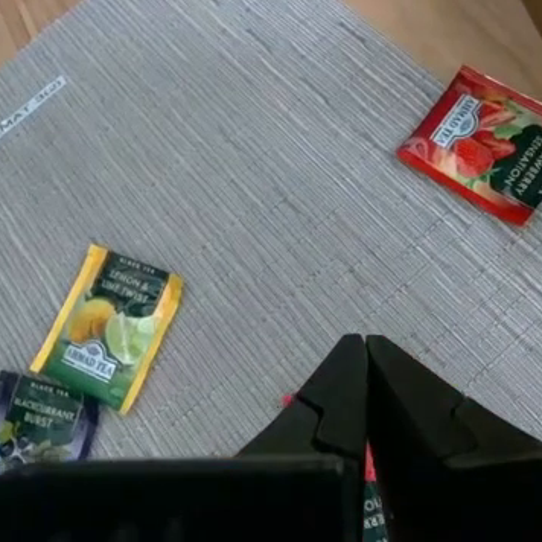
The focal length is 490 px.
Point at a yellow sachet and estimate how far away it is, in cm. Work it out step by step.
Pixel: (110, 325)
Endpoints: (79, 390), (139, 262)
Size in the image = √((139 - 79)² + (390 - 262)²) = 141 px
Actual size ≈ 7.4 cm
Depth = focal length × actual size / size in the image = 490 × 7.4 / 141 = 25.7 cm
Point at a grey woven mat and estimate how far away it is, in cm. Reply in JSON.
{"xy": [283, 162], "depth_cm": 27.5}
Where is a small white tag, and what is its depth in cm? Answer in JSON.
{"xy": [8, 127], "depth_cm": 32.3}
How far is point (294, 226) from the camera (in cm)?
26.3
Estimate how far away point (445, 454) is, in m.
0.06
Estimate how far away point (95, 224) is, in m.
0.29
